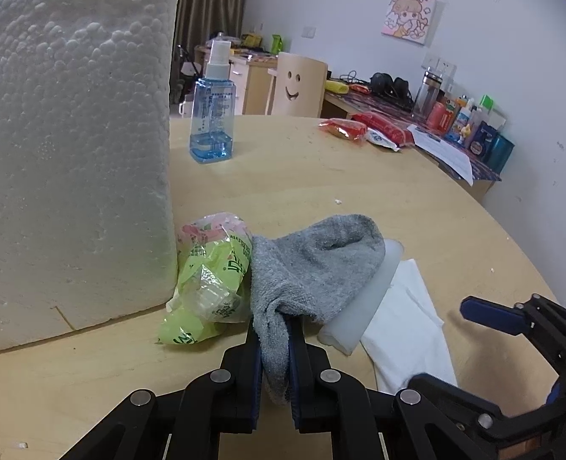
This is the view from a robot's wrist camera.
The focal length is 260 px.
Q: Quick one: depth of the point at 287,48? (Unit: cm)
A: around 183.4 centimetres
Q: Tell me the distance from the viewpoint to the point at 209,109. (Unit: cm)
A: around 22.6 centimetres
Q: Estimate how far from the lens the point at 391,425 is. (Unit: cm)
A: around 5.6 centimetres
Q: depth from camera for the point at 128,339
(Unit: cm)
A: around 11.2 centimetres
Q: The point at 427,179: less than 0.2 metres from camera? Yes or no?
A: no
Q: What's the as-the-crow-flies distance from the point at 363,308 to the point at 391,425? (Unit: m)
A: around 0.091 metres
